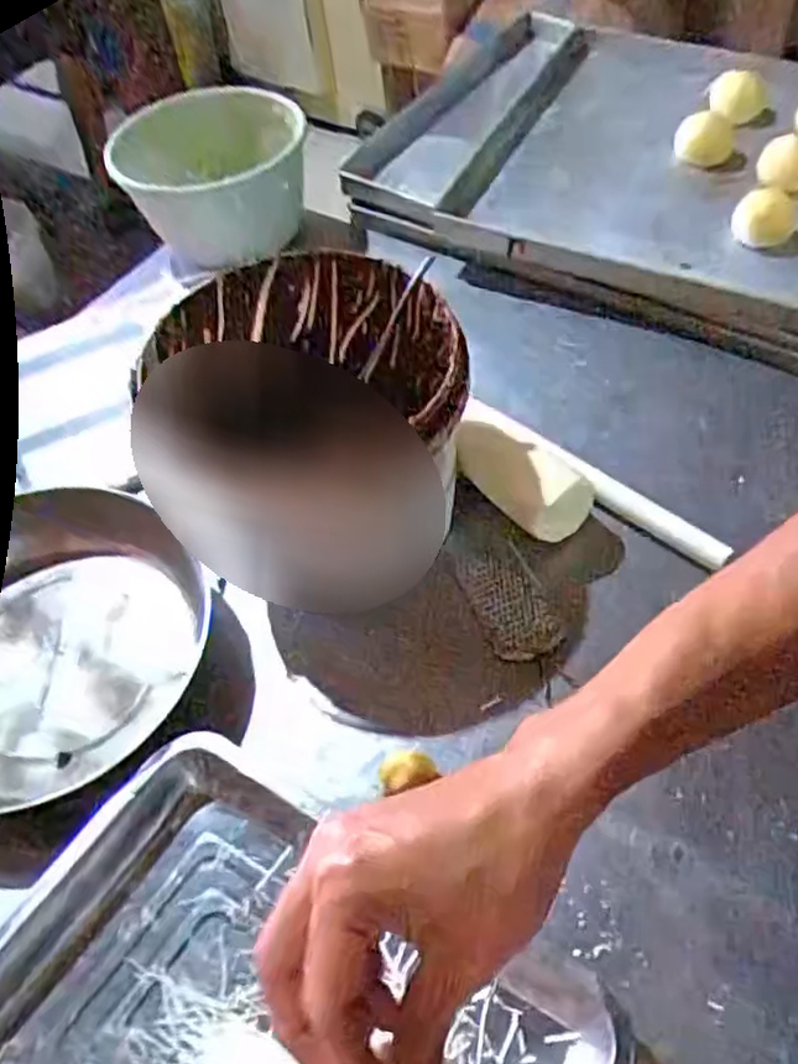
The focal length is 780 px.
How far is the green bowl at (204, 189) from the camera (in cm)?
80.6
